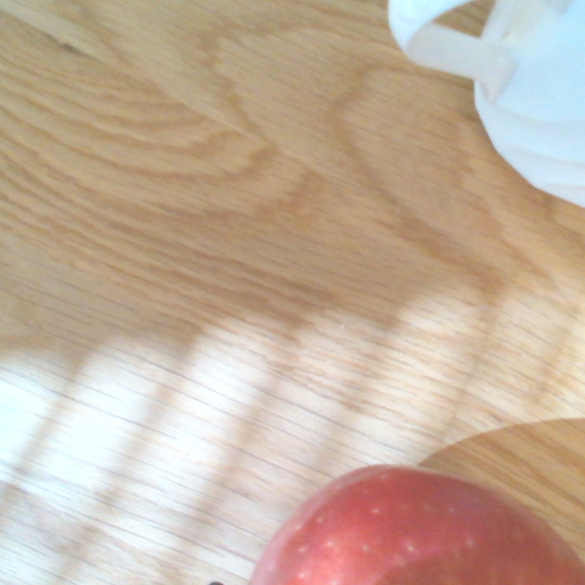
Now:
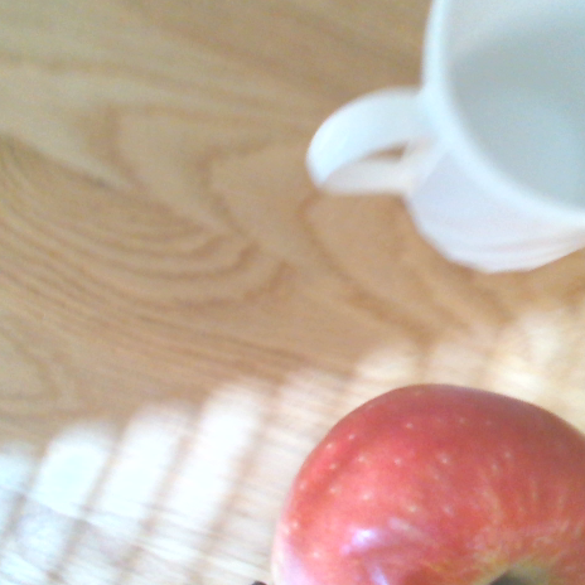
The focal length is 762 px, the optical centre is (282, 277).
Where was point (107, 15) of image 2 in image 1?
out of view
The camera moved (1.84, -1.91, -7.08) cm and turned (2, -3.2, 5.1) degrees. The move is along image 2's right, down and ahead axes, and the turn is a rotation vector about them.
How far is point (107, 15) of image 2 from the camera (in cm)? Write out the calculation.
Same point in image 1: out of view, so can't triangulate
Depth ≈ 29.6 cm
